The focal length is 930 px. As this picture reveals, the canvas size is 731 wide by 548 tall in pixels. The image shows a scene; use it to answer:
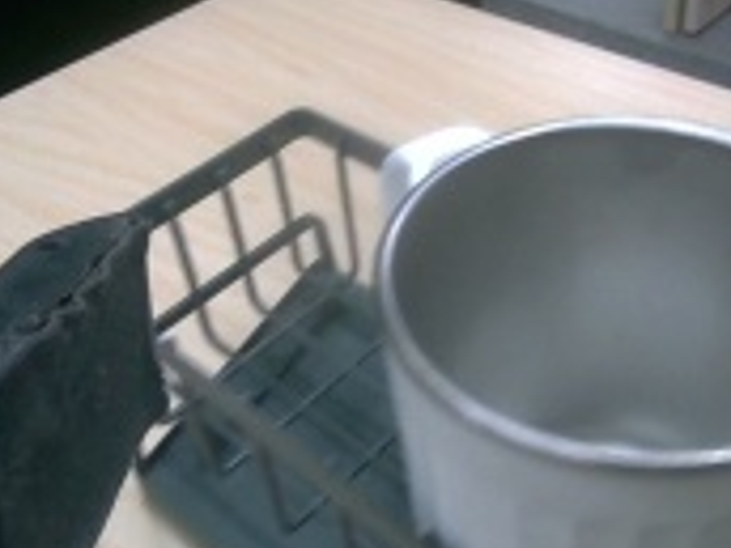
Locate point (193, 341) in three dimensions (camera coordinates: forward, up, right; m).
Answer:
(0.361, -0.025, -0.065)

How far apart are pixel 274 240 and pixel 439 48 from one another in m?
0.25

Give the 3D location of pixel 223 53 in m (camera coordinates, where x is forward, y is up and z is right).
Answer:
(0.534, 0.129, -0.082)

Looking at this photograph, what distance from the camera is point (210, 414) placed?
11.23 inches

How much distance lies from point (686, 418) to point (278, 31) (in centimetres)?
39.5

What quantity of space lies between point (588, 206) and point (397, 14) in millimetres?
381

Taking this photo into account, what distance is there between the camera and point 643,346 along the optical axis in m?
0.21

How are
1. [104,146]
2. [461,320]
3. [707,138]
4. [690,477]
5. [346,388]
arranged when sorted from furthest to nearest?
[104,146]
[346,388]
[461,320]
[707,138]
[690,477]

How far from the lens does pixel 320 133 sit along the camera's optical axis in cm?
28.2

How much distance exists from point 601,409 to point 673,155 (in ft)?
0.24

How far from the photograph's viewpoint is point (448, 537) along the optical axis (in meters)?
0.17

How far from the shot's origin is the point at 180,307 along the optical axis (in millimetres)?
285

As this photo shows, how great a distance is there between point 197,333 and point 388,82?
0.19 metres

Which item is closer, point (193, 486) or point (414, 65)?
point (193, 486)

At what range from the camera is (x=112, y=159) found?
0.46 m

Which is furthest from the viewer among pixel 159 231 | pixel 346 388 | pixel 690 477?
pixel 159 231

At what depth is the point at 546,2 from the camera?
1931 mm

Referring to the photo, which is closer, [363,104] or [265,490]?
[265,490]

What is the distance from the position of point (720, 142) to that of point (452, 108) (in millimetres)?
301

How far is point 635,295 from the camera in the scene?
209 millimetres

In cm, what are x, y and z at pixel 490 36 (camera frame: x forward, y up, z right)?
(52.1, 13.7, 7.3)

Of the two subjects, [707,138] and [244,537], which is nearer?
[707,138]

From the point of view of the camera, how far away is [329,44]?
1.735 ft
